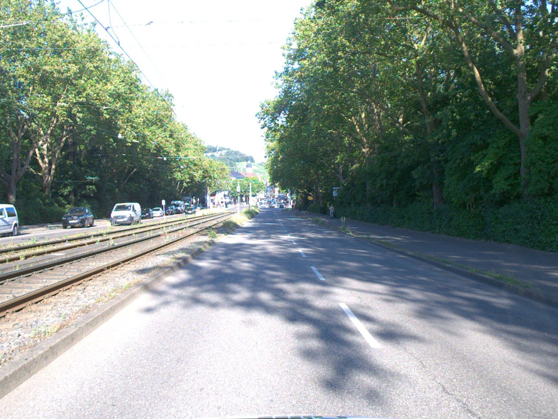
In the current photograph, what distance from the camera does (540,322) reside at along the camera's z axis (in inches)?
318

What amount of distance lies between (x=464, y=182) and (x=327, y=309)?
1716cm

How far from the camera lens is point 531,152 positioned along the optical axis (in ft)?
60.5

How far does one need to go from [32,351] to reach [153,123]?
245 ft

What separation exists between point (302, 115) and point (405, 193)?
1711 cm

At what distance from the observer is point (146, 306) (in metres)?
8.79

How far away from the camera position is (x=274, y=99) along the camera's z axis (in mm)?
56618

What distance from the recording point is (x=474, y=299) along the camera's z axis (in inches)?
399

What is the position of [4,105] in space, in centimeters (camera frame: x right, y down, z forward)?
(-1838, -658, 3744)

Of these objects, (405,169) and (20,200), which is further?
(20,200)

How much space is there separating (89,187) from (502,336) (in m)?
63.1

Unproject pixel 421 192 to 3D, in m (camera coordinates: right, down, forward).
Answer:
(8.67, -0.97, 34.42)

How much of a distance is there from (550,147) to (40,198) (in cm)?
4907

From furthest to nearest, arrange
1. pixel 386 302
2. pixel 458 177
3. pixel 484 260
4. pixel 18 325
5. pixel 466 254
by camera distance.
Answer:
pixel 458 177 > pixel 466 254 > pixel 484 260 > pixel 386 302 > pixel 18 325

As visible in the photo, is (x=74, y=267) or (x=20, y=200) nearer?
(x=74, y=267)

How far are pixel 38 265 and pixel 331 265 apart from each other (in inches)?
303

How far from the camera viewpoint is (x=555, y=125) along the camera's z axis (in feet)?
57.9

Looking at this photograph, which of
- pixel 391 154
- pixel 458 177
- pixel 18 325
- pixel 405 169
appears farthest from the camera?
pixel 405 169

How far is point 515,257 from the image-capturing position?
1629 cm

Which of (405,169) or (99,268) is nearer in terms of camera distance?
(99,268)

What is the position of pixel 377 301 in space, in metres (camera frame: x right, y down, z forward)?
(1.68, 1.49, 9.60)

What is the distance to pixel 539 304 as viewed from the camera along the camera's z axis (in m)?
9.75

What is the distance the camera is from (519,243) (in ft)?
66.8
